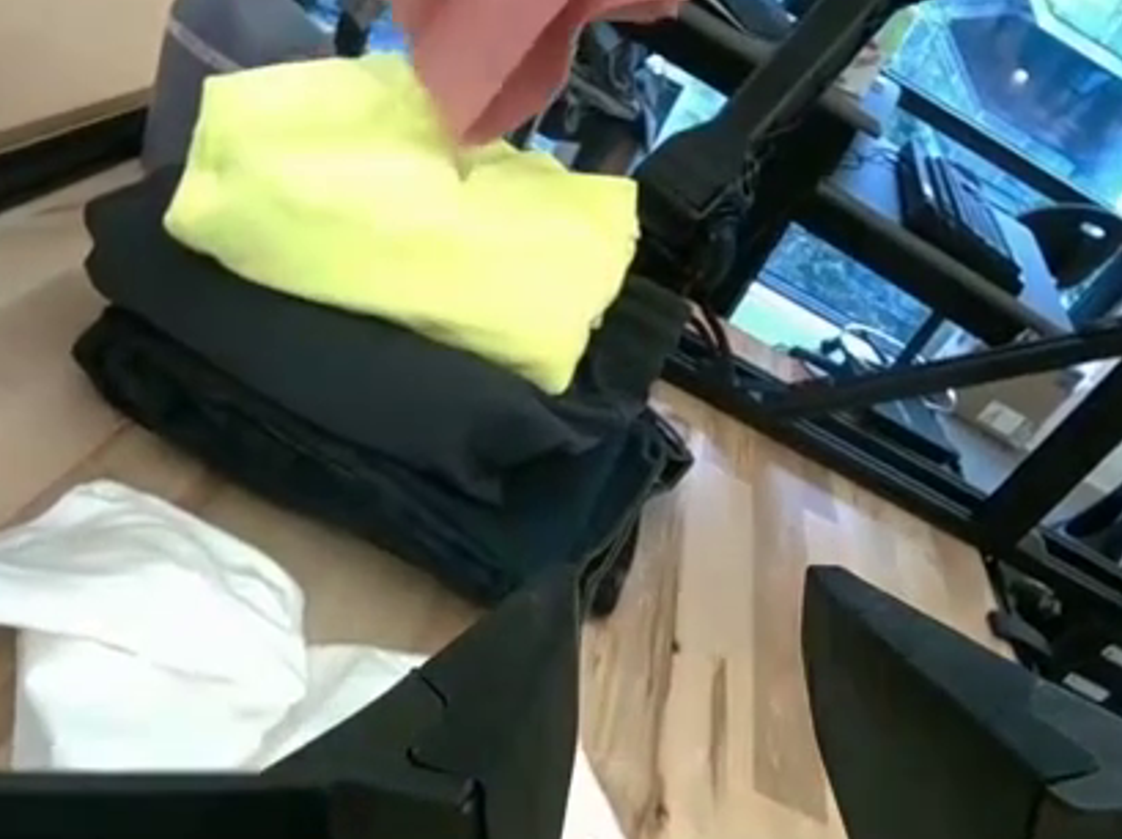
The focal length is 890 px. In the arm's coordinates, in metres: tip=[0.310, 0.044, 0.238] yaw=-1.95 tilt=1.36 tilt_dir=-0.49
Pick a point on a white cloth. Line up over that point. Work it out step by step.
White cloth: at (171, 681)
Spot straight below the gripper: below the image
Offset right in the image ≈ -0.072 m
Offset up in the image ≈ 0.119 m
Image right, in the arm's axes = (cos(yaw), sin(yaw)) = (cos(-1.95), sin(-1.95)) = (-0.370, -0.929)
Image up, in the arm's axes = (-sin(yaw), cos(yaw)) = (0.929, -0.370)
Move = offset right × image right + offset up × image up = -0.072 × (-0.370, -0.929) + 0.119 × (0.929, -0.370) = (0.137, 0.023) m
New position = tip + move = (0.310, 0.044) + (0.137, 0.023) = (0.447, 0.067) m
Distance to move = √(0.137² + 0.023²) = 0.139 m
Already lined up (within 0.02 m)? 0.139 ≥ 0.02, so no
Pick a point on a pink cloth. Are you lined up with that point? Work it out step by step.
Pink cloth: at (495, 12)
Spot straight below the gripper: below the image
Offset right in the image ≈ -0.061 m
Offset up in the image ≈ 0.329 m
Image right, in the arm's axes = (cos(yaw), sin(yaw)) = (cos(-1.95), sin(-1.95)) = (-0.370, -0.929)
Image up, in the arm's axes = (-sin(yaw), cos(yaw)) = (0.929, -0.370)
Move = offset right × image right + offset up × image up = -0.061 × (-0.370, -0.929) + 0.329 × (0.929, -0.370) = (0.328, -0.065) m
New position = tip + move = (0.310, 0.044) + (0.328, -0.065) = (0.638, -0.021) m
Distance to move = √(0.328² + (-0.065)²) = 0.334 m
Lined up (within 0.02 m)? 0.334 ≥ 0.02, so no
